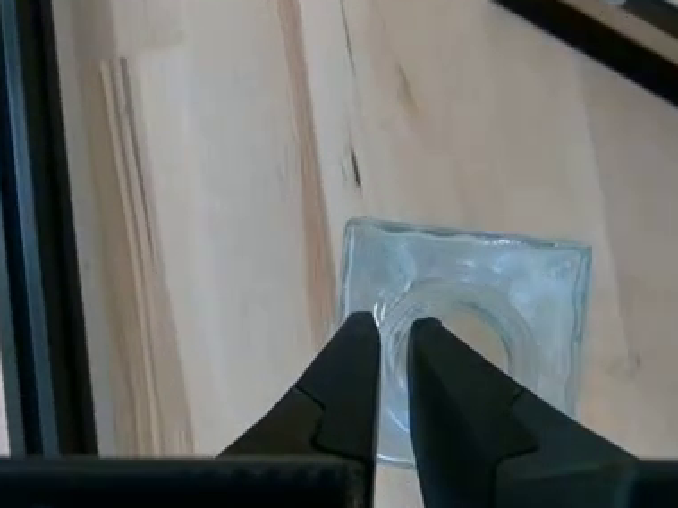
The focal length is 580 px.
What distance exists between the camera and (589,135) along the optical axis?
164 mm

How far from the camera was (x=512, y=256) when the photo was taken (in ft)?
0.548

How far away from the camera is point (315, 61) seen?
175mm

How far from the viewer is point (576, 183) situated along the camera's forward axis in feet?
0.541

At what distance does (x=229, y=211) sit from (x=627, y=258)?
118 millimetres

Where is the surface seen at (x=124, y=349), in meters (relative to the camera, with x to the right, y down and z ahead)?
(-0.068, 0.030, 0.185)

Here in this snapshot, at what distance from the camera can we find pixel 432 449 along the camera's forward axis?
0.081 m

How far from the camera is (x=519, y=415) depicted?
6.7 centimetres

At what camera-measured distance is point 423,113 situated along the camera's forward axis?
17.1 cm

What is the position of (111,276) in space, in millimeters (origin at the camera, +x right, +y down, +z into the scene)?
(-72, 7, 185)

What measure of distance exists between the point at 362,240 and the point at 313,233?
0.049ft

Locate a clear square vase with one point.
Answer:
(476, 299)

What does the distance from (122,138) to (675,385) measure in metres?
0.181

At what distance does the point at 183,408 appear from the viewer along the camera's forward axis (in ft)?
0.598

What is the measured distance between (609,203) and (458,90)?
0.177ft
